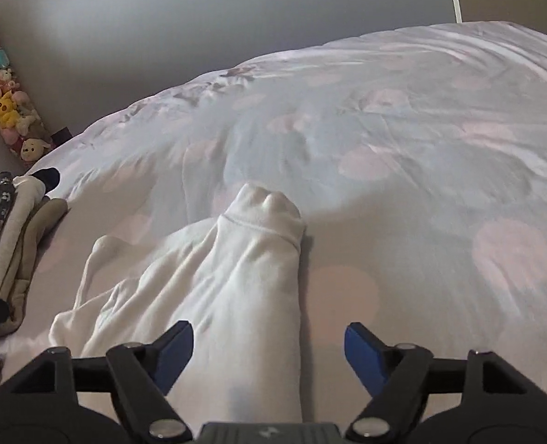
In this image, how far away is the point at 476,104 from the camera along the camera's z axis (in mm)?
404

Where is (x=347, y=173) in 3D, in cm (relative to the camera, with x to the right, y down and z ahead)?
(7.9, -5.3, 36.8)

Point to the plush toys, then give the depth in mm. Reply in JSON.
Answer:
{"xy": [6, 106], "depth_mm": 1471}

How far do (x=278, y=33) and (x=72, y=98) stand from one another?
1227 millimetres

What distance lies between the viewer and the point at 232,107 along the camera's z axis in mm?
651

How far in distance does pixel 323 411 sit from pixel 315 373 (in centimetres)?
2.8

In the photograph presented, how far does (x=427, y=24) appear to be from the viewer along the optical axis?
1450mm

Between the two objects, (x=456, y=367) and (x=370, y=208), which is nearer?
(x=456, y=367)

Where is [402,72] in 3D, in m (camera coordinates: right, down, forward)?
(0.233, -0.274, 0.559)

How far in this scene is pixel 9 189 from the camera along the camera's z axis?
446 mm

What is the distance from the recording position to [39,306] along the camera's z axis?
360mm

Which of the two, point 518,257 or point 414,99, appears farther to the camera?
point 414,99

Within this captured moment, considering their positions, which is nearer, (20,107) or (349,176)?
(349,176)

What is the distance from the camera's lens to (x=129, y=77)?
65.88 inches

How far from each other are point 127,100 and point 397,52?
5.156 feet

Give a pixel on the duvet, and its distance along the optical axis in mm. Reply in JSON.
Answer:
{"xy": [438, 166], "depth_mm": 330}

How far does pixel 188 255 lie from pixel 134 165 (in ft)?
1.14

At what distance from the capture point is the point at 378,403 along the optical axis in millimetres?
63

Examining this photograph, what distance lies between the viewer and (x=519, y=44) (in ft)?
1.91
